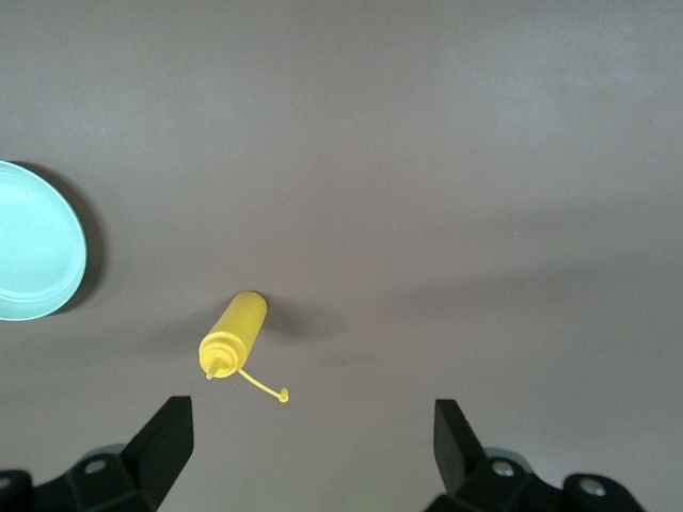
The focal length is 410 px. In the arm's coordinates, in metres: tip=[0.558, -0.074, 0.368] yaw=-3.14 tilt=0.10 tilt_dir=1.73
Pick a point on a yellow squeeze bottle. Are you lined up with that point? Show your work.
Yellow squeeze bottle: at (226, 346)
Spot straight below the gripper: (327, 241)
Error right in the picture ≈ -0.098 m
Error up in the picture ≈ -0.077 m
Picture right, in the arm's axes = (cos(yaw), sin(yaw)) = (cos(-3.14), sin(-3.14)) = (-1.000, -0.002)
Picture up, in the arm's axes = (-sin(yaw), cos(yaw)) = (0.002, -1.000)
Move = error right · picture right + error up · picture up = -0.098 · (-1.000, -0.002) + (-0.077) · (0.002, -1.000) = (0.098, 0.077) m
Goal = tip + move = (0.558, -0.074) + (0.098, 0.077) = (0.656, 0.003) m
Length of the move = √(0.098² + 0.077²) = 0.125 m
Lined up (within 0.02 m)? 0.125 ≥ 0.02, so no
